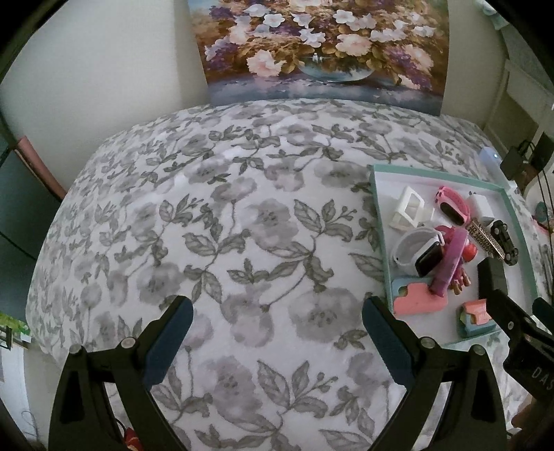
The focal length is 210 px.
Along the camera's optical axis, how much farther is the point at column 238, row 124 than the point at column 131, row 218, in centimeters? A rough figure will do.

9 cm.

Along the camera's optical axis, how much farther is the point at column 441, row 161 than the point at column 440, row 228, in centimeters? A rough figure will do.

9 cm.

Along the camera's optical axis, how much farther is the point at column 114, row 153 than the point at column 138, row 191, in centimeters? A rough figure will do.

12 cm.

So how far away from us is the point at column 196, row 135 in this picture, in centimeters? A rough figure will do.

It's roughly 40 cm from the lens.

